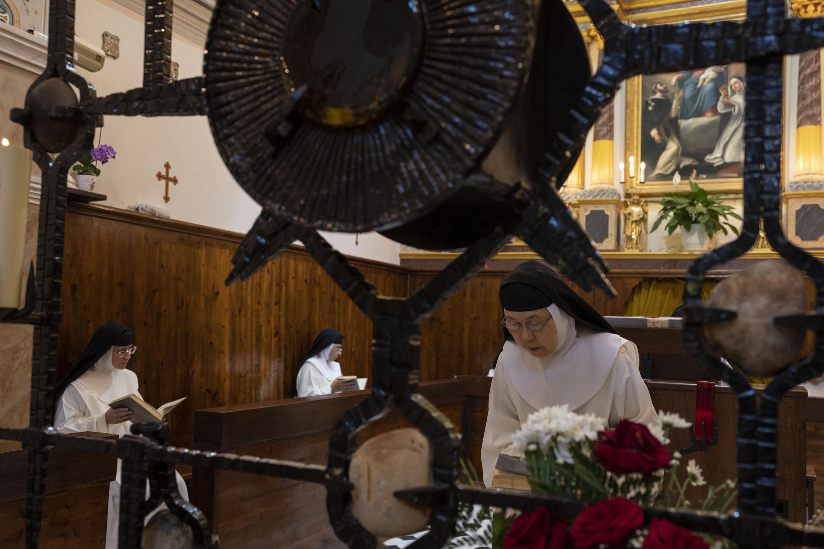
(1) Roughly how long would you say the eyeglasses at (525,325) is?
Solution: 0.14 m
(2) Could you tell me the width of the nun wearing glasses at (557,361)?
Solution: 0.46 m
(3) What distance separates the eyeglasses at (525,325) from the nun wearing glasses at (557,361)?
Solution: 0.18 m
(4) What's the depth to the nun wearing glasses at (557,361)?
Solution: 3.36 m
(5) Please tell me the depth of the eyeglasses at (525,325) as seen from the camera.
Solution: 3.28 m
